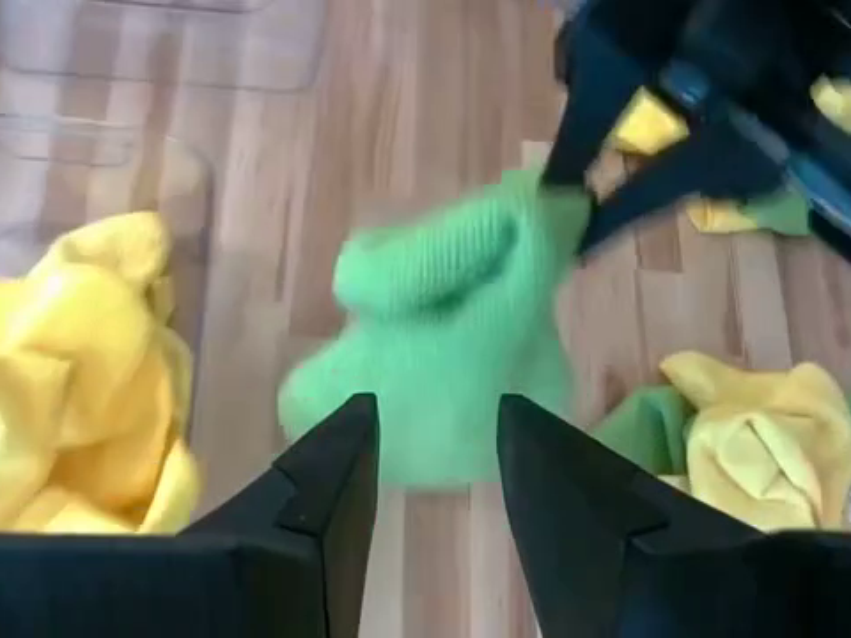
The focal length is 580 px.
Hey, is the green towel at (445, 282) within 50 millimeters of your fingertips right now?
1. Yes
2. No
2
Is the gap between the fingertips and the separate yellow towel at (27, 443) smaller than 100 millimeters?
1. Yes
2. No
2
